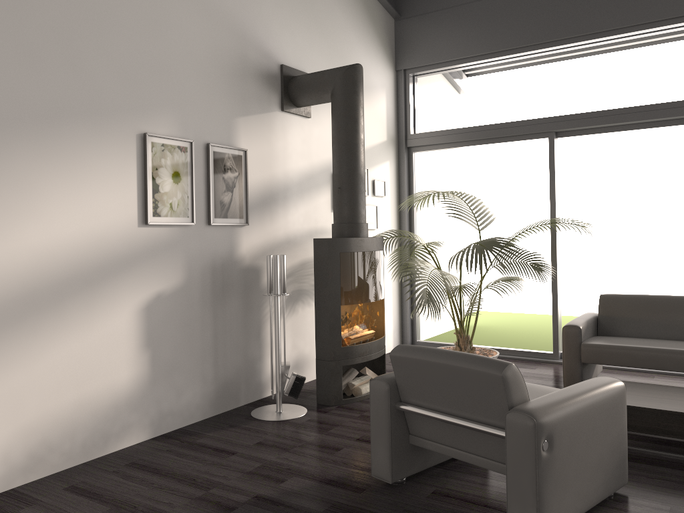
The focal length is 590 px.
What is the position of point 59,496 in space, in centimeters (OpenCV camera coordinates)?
(-139, 129, 290)

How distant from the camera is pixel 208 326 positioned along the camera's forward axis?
415 centimetres

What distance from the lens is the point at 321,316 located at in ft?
14.4

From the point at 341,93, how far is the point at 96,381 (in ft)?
8.82

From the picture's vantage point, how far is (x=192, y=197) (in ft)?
13.2

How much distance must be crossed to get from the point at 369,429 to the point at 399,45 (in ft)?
14.2

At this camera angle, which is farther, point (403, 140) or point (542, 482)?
point (403, 140)

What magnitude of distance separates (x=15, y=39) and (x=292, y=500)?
107 inches

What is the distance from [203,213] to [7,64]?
151cm

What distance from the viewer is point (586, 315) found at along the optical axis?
495cm

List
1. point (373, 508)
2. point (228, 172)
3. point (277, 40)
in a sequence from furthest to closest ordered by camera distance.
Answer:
point (277, 40) → point (228, 172) → point (373, 508)

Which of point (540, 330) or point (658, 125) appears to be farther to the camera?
point (540, 330)

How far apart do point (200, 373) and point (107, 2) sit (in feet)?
8.01

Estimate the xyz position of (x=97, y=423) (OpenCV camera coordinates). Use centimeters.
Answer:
(-141, 110, 342)

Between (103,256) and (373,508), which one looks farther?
(103,256)

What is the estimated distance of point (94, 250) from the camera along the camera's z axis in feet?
11.2

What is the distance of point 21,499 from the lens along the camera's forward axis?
9.43ft

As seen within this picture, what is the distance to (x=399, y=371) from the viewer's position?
288 cm

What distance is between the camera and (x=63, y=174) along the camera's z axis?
10.7ft

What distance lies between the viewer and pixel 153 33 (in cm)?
381

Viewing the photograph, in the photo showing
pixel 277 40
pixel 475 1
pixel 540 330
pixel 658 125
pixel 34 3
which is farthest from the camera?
pixel 540 330

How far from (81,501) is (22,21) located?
2451 millimetres

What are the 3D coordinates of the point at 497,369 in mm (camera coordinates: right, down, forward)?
(642, 562, 2445)
